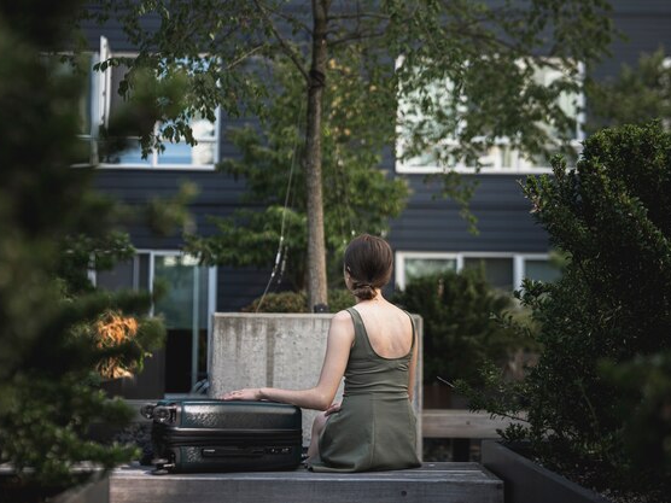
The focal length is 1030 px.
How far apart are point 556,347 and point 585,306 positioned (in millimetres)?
215

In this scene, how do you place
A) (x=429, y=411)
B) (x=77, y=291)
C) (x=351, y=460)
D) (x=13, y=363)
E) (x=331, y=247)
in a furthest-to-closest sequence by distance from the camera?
1. (x=331, y=247)
2. (x=429, y=411)
3. (x=351, y=460)
4. (x=77, y=291)
5. (x=13, y=363)

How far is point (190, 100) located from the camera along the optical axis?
7257 millimetres

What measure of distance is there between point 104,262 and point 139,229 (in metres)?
13.5

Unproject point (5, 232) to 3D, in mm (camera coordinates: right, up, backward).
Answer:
(-505, 30, -1576)

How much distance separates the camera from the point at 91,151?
2010 mm

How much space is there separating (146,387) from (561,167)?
6912 millimetres

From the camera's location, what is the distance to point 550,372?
4567 millimetres

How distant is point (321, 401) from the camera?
14.8 ft

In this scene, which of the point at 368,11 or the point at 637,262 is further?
the point at 368,11

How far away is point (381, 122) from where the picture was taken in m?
10.1

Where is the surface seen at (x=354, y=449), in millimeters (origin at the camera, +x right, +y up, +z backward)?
(84, -889, -4646)

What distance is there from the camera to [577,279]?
15.1ft

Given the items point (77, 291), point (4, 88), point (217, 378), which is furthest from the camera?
point (217, 378)

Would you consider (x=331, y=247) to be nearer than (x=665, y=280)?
No

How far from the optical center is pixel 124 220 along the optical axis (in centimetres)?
211

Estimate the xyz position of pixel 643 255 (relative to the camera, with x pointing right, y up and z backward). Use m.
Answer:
(1.20, -0.01, -4.03)

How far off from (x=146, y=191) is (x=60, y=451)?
1341 centimetres

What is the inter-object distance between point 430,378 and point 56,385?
8.62m

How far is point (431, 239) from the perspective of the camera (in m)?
16.5

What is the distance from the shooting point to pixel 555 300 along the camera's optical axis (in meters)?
4.62

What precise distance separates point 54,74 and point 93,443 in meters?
1.02
